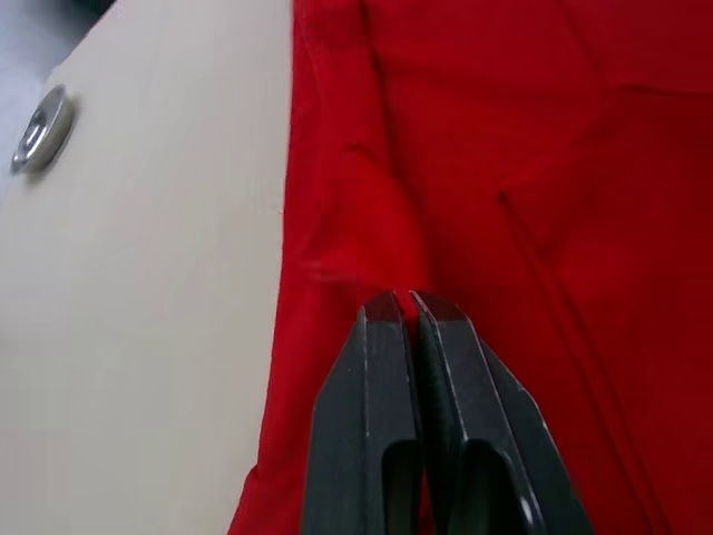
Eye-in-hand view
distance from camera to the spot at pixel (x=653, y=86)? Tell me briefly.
129 mm.
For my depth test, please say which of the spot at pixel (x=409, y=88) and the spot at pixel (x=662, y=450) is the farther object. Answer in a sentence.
The spot at pixel (x=409, y=88) is the farther one.
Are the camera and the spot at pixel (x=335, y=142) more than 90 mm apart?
yes
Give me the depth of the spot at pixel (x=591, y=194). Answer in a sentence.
The camera is 123 mm from the spot at pixel (x=591, y=194).
